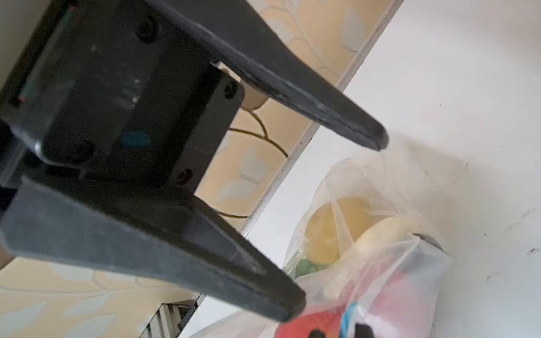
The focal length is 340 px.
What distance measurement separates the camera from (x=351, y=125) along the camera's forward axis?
9.3 cm

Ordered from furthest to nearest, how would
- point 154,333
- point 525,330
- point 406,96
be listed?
point 154,333, point 406,96, point 525,330

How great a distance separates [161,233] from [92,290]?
0.544m

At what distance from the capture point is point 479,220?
0.938 feet

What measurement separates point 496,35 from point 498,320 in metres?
0.279

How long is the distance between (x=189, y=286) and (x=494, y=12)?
421 millimetres

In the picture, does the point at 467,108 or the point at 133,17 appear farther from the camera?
the point at 467,108

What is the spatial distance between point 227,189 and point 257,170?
0.056 metres

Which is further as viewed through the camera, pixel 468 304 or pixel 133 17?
pixel 468 304

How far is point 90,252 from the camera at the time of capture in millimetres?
104

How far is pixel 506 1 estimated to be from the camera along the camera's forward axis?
0.334 m

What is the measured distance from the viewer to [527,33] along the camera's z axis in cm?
30.4

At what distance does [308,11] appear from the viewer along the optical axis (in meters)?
0.487

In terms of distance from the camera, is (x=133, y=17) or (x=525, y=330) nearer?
(x=133, y=17)

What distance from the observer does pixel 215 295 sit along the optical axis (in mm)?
99

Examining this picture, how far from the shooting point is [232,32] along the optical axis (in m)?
0.097

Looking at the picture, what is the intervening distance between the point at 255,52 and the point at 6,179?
78 millimetres

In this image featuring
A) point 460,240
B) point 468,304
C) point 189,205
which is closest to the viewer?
point 189,205

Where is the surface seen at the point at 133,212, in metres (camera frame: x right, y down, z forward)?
(-0.038, 0.012, 0.109)

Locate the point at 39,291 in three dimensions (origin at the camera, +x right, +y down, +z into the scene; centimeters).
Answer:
(-30.5, 15.5, 54.0)

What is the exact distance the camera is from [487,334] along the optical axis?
25.5 centimetres

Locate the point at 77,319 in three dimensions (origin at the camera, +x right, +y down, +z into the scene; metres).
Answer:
(-0.281, 0.212, 0.588)

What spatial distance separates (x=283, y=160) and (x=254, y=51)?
50.1cm
